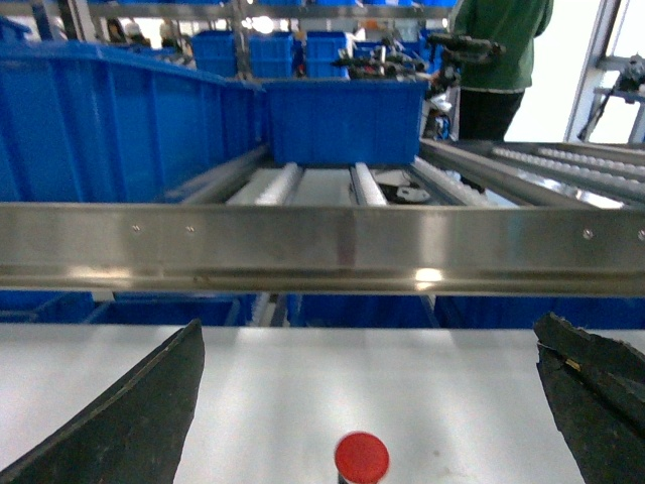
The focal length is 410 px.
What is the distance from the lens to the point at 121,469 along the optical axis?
0.071 m

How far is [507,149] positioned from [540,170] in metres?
0.348

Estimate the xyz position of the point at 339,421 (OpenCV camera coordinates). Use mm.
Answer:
(7, 165, 397)

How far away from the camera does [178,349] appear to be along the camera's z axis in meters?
0.088

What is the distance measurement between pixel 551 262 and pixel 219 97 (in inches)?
25.67

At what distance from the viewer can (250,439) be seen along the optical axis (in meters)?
0.382

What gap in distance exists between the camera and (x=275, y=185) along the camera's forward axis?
0.638 metres

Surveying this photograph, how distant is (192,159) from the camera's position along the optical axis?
26.17 inches

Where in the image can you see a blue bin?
[343,120]

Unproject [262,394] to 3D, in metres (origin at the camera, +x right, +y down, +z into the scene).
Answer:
(-0.072, 0.149, 0.427)

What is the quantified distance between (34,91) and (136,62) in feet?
0.330

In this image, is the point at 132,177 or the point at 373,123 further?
the point at 373,123

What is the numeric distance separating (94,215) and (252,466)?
284mm

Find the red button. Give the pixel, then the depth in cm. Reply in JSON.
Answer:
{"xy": [362, 457], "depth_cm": 28.8}

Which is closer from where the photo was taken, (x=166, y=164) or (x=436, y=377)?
(x=436, y=377)

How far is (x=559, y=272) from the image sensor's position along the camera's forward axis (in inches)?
17.02

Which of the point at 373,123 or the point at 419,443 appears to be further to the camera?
the point at 373,123

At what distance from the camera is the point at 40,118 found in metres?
0.402

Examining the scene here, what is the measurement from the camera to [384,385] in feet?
1.427
